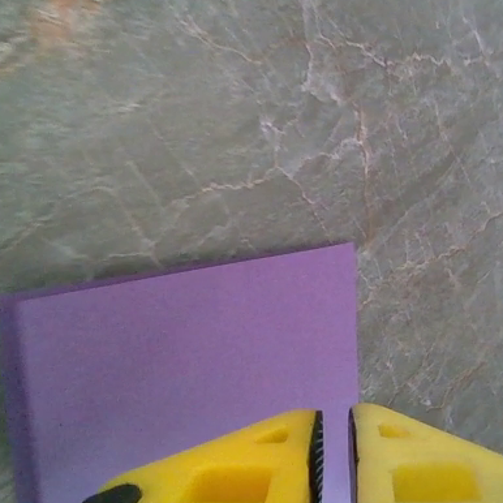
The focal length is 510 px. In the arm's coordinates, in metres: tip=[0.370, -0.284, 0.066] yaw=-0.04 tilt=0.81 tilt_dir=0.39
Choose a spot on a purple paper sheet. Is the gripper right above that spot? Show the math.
Purple paper sheet: at (128, 372)
Where the gripper would land: (218, 371)
Offset right in the picture: about -0.021 m
Offset up in the picture: about 0.007 m
Picture right, in the arm's axes = (cos(yaw), sin(yaw)) = (cos(-0.04), sin(-0.04)) = (0.999, -0.040)
Picture up, in the arm's axes = (-sin(yaw), cos(yaw)) = (0.040, 0.999)
Move = offset right * picture right + offset up * picture up = -0.021 * (0.999, -0.040) + 0.007 * (0.040, 0.999) = (-0.021, 0.008) m
Target = tip + move = (0.370, -0.284) + (-0.021, 0.008) = (0.349, -0.276) m
Distance to move = sqrt((-0.021)^2 + 0.008^2) = 0.022 m
Lined up (within 0.02 m)? 0.022 >= 0.02, so no
